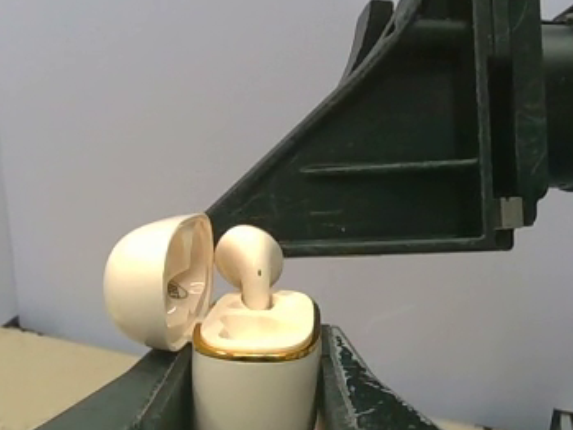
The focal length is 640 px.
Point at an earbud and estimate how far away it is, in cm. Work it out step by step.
Location: (247, 251)
Edge pixels: (230, 283), (278, 246)
Size in the image = √((278 - 230)² + (283 - 246)²) = 61 px
Physical size ≈ 1.3 cm
Distance from the camera = focal length · physical size / size in the image = 640 · 1.3 / 61 = 13.6 cm
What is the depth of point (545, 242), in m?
0.657
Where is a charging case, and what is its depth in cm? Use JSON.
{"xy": [255, 358], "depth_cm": 10.5}
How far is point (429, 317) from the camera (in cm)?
72.2
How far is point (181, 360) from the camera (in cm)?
11.7
